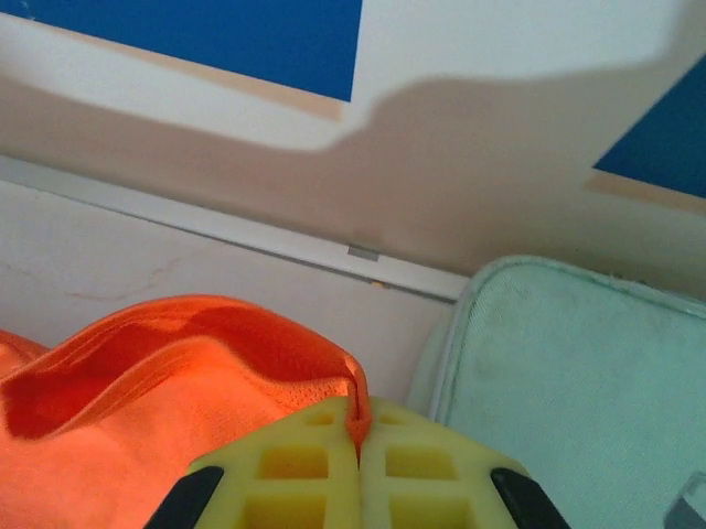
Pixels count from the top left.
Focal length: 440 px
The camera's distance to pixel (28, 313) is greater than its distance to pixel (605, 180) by 6.8 centimetres.
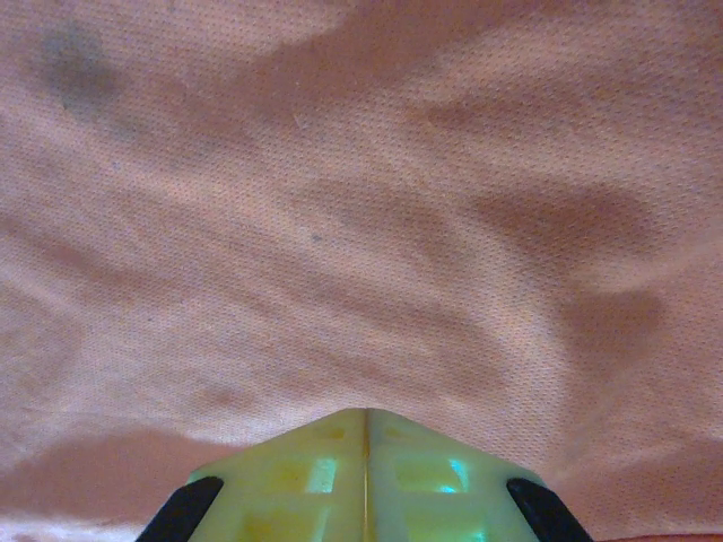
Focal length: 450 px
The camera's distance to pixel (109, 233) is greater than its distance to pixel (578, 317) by 2.3 centimetres.
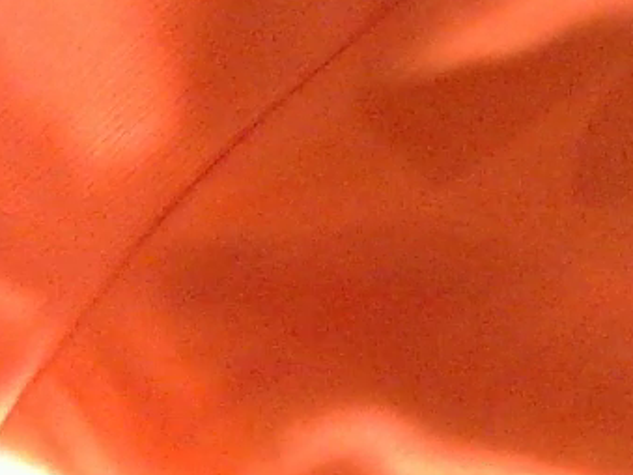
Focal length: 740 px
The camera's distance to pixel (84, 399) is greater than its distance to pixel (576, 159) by 2.3 centimetres.
